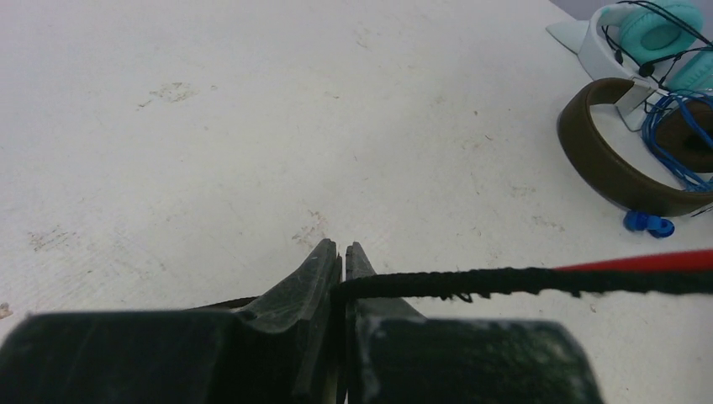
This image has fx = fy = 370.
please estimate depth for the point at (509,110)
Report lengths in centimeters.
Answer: 35.0 centimeters
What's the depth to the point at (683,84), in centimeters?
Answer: 42.7 centimeters
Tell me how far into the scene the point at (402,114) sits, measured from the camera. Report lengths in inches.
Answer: 12.0 inches
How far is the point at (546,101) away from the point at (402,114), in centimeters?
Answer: 17.7 centimeters
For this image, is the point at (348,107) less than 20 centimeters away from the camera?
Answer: No
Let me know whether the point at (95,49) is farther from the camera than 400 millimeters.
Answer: No
